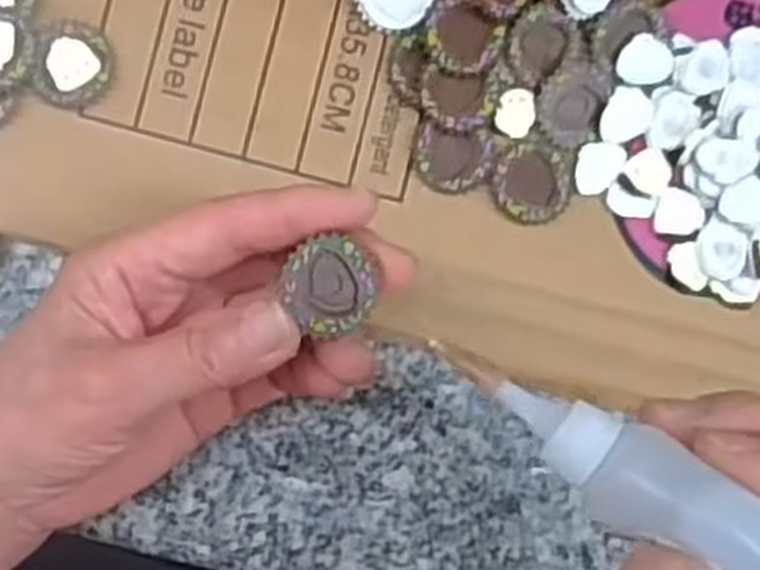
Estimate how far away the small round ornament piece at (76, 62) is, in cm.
34.3
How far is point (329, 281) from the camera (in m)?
0.284
